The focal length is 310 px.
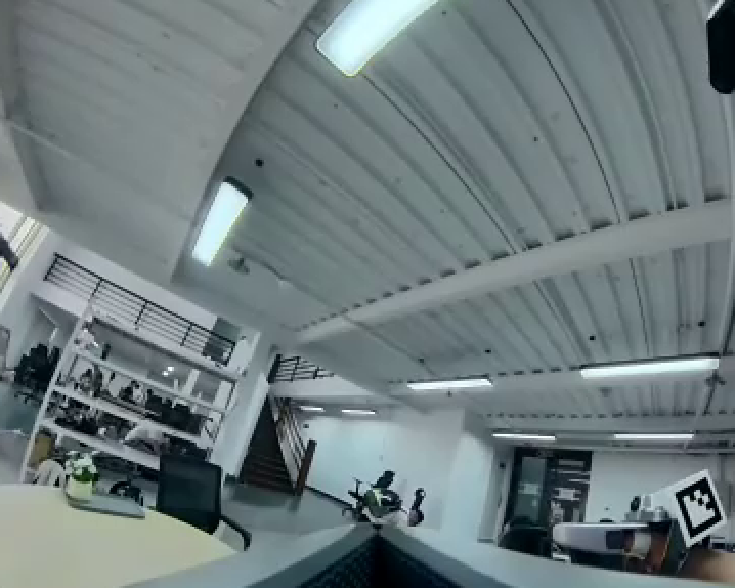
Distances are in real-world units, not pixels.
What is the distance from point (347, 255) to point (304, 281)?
32.06 inches

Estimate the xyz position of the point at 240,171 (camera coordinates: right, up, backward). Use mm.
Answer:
(-911, 924, -2201)

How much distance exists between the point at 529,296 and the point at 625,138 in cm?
146.5

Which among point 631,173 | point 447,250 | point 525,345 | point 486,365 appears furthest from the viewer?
point 486,365

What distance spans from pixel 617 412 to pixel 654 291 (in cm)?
316.5

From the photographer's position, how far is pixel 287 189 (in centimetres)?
227.5

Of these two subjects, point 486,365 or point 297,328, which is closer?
point 486,365

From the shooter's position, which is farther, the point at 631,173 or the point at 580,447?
the point at 580,447

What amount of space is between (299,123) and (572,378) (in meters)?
3.755

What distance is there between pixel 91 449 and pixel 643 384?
6.777 meters

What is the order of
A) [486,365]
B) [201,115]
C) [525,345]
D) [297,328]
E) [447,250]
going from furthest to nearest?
[297,328] → [486,365] → [525,345] → [447,250] → [201,115]

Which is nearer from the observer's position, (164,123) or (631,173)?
(631,173)

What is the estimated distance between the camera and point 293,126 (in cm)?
181.0

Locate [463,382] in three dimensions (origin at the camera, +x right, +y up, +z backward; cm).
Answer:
(111.6, -98.5, -335.6)

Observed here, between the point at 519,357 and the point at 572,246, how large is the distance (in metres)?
1.935

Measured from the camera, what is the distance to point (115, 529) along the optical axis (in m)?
0.718

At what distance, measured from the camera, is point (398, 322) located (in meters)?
3.543

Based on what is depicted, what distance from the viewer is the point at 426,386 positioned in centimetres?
373.5

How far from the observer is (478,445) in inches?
195.95

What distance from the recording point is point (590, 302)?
2.270m

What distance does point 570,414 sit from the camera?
4.402 m

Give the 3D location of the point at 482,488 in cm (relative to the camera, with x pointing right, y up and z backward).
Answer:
(217.0, -352.3, -475.3)

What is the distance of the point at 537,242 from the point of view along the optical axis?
2019mm
